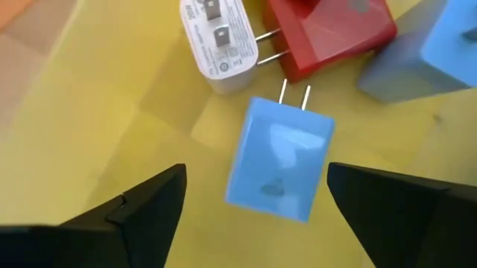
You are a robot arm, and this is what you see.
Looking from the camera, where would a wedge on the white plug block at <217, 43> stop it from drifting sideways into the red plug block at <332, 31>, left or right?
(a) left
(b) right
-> (b)
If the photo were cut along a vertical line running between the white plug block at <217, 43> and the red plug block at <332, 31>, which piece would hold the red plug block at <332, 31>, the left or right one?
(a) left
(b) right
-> (b)
